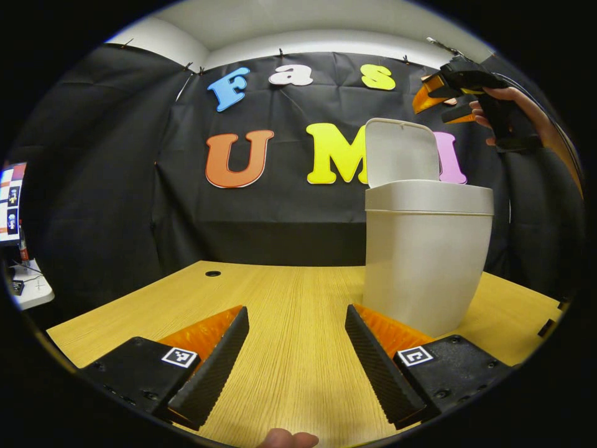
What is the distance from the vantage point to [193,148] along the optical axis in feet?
2.372

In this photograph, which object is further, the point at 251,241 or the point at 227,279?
the point at 251,241

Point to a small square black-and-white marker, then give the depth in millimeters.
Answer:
[180,357], 59 millimeters

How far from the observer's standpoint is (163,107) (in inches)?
24.78

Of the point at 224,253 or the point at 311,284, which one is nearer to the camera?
the point at 311,284

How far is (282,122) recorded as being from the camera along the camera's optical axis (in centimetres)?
72.4

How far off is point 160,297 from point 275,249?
0.451m

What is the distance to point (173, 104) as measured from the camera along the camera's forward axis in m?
0.678

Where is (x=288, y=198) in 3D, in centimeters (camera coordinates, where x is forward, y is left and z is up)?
(71.7, 3.5, 10.4)

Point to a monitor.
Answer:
(7,202)

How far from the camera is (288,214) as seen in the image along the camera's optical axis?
2.349 ft

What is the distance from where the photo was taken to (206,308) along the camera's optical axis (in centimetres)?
33.7

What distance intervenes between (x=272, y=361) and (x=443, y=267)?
26.4 cm

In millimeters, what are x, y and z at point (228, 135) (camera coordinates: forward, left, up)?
(728, 296, 425)

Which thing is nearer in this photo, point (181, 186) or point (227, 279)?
point (227, 279)

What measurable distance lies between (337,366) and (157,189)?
0.908 meters

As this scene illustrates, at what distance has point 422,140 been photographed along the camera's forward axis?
0.333m

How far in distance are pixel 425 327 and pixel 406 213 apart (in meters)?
0.198

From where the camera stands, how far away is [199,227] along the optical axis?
2.399 feet

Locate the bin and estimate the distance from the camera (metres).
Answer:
(425, 261), 0.197 metres
